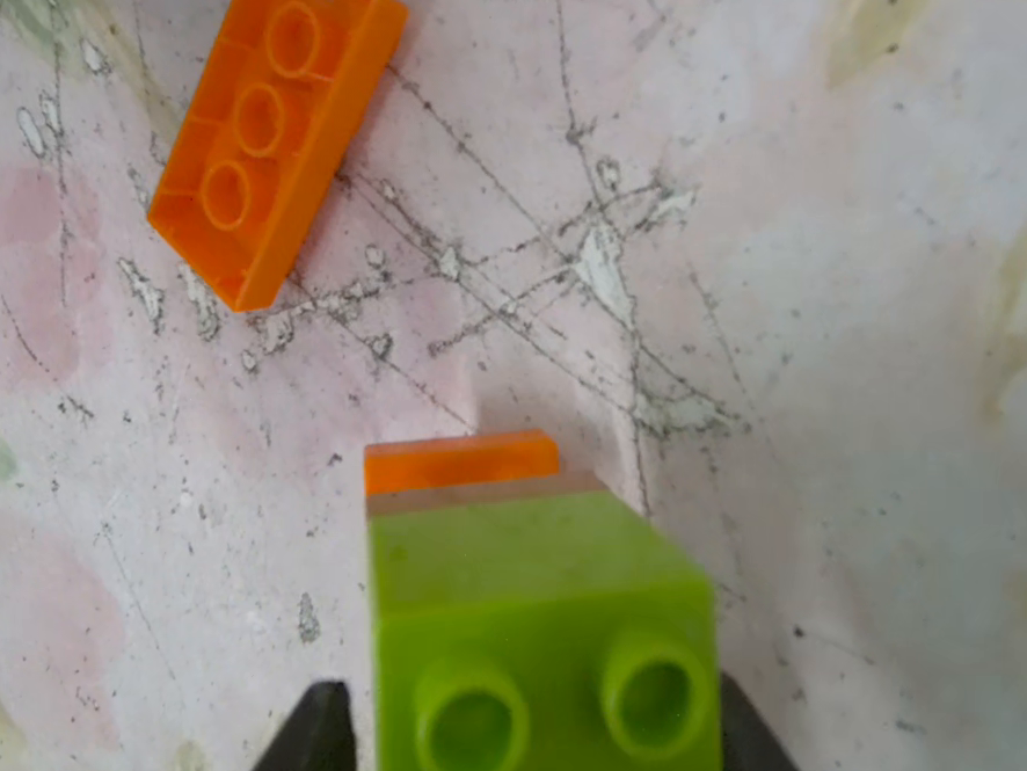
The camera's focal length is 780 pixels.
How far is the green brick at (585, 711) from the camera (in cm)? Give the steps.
Real size ≈ 3.1 cm
Endpoints: (377, 720), (721, 706)
Apparent size = √((721 − 377)² + (720 − 706)²) = 344 px
Distance from the camera = focal length × real size ÷ apparent size = 780 × 3.1 ÷ 344 = 7.0 cm
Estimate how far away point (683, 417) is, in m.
0.125
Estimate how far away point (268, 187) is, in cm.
15.3
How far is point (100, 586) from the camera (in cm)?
19.9
